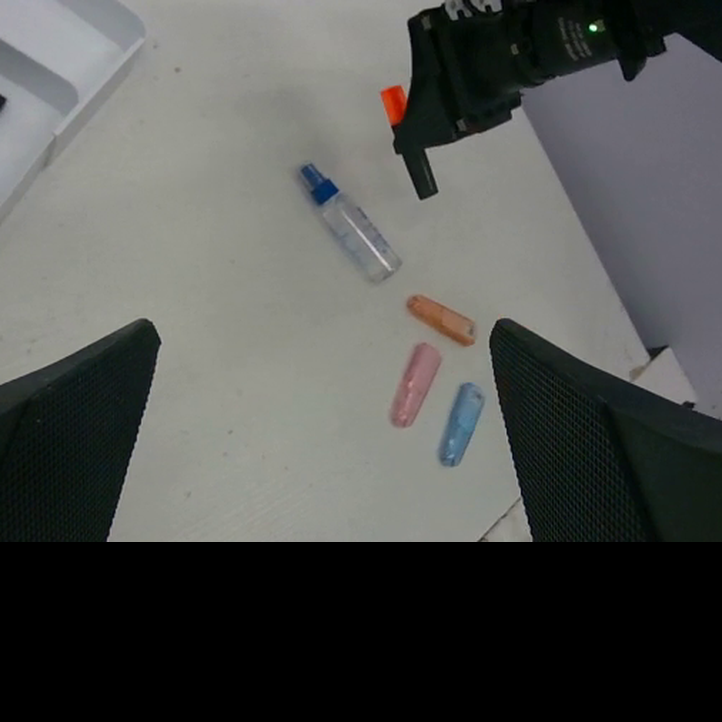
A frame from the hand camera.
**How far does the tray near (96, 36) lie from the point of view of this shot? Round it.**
44 cm

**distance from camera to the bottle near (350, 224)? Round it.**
51 cm

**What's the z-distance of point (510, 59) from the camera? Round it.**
39 cm

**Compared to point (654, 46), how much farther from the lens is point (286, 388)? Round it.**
11 cm

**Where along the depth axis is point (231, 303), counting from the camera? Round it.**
44 cm

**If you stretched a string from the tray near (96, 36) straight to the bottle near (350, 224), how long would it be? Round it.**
26 cm

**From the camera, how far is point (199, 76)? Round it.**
50 cm

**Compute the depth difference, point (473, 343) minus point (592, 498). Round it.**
48 cm

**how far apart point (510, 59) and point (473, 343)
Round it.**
29 cm

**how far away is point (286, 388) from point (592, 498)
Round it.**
37 cm

